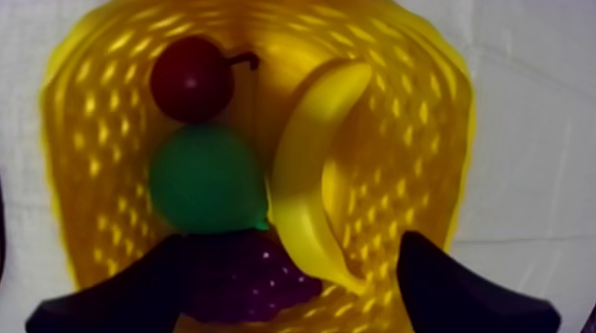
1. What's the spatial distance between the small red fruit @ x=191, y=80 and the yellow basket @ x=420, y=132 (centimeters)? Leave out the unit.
12.2
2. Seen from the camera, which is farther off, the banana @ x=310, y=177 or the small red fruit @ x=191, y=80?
banana
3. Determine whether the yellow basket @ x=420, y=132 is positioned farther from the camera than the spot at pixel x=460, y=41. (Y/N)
N.
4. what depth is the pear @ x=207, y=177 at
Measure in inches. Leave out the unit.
7.0
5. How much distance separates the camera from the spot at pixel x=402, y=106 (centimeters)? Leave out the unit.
19.1
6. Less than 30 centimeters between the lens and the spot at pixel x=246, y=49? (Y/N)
Y.
